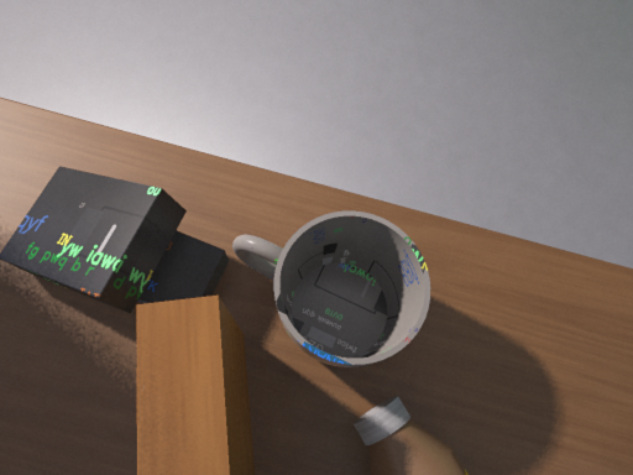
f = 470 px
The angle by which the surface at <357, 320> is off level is 0 degrees.
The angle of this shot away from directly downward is 20 degrees.
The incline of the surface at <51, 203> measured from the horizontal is 23 degrees.
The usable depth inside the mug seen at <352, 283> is 2.7 inches.
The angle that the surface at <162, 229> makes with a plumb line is 23 degrees.
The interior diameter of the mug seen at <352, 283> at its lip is 3.0 inches.
